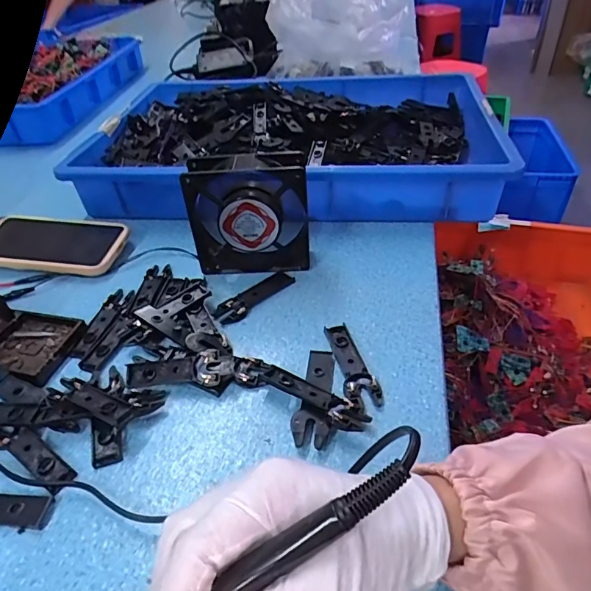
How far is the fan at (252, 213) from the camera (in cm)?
47.8
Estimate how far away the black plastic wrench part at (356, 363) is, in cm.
38.9
